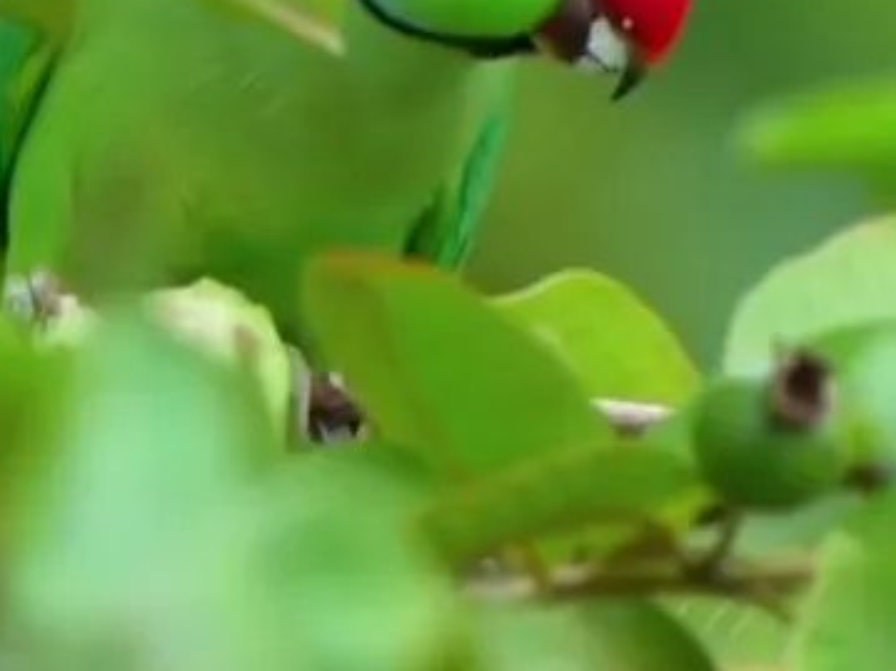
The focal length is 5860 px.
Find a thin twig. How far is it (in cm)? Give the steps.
Location: (655, 579)
Endpoints: (467, 587), (814, 577)
Size in the image = √((814 - 467)² + (587 - 577)²) = 347 px
Actual size ≈ 4.7 cm
Depth = focal length × actual size / size in the image = 5860 × 4.7 / 347 = 79.4 cm
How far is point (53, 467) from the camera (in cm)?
69.9
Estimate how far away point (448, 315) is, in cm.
79.0
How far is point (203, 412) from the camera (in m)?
0.710
